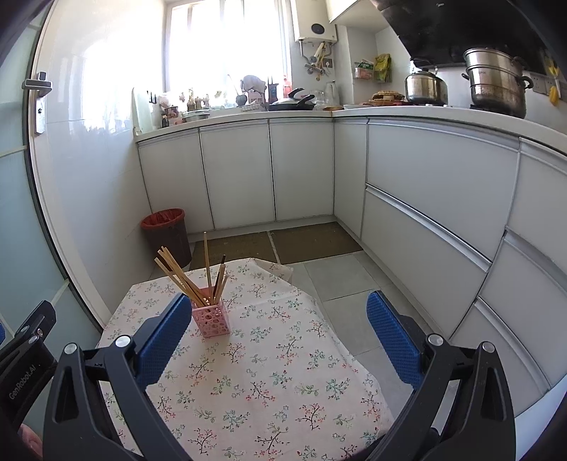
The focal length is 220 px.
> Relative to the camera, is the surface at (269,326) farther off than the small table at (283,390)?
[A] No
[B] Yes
B
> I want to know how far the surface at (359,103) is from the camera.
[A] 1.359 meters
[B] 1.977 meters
A
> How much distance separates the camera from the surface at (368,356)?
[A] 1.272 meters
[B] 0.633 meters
B
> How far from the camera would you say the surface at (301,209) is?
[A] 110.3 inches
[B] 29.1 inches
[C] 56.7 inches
C
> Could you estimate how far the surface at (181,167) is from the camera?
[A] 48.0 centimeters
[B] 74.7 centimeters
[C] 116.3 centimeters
C
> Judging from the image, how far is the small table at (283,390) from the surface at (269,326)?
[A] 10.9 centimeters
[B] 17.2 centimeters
B
